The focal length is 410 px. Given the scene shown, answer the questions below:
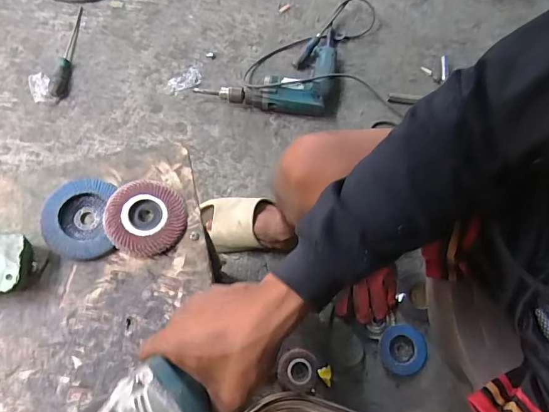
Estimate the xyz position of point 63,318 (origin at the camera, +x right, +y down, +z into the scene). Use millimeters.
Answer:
(-232, 124, 449)

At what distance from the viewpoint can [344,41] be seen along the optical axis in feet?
3.76

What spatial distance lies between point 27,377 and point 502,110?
508mm

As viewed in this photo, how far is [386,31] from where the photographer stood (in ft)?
3.94

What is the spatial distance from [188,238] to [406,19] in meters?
1.08

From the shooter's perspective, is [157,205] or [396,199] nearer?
[396,199]

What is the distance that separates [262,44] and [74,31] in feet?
1.66

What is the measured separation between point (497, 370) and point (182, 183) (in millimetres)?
462

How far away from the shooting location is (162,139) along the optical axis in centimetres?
100.1

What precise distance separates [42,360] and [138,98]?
761 millimetres

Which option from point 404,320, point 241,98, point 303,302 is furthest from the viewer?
point 241,98

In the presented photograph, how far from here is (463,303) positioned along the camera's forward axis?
536mm

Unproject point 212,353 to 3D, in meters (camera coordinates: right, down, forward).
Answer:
(-0.049, 0.115, 0.320)

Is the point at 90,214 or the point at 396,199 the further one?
the point at 90,214

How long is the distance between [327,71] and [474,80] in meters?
0.82

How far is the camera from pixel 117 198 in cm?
47.4

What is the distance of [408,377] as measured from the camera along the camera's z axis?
2.812ft

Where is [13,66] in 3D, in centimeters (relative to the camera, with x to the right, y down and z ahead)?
(-68.8, -36.9, 108.0)

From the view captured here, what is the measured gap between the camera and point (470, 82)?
0.32 m

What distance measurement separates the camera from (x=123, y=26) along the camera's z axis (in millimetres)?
1132

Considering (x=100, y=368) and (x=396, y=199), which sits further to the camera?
(x=100, y=368)

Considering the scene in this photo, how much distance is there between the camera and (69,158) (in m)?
0.98

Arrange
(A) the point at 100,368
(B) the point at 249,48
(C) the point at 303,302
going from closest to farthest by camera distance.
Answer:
(C) the point at 303,302 < (A) the point at 100,368 < (B) the point at 249,48
